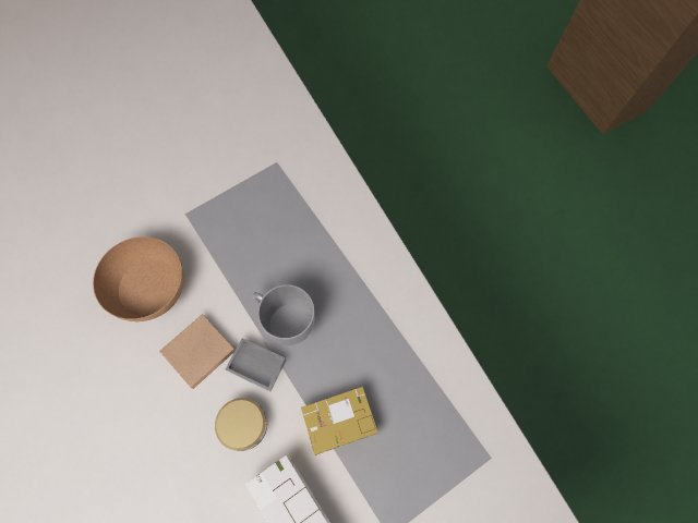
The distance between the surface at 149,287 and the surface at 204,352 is 17.5 cm.
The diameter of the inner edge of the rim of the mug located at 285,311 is 9.1 cm.
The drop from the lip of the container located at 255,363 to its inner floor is 1.7 cm.
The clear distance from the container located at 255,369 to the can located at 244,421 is 2.7 cm.
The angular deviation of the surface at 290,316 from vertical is 90°.
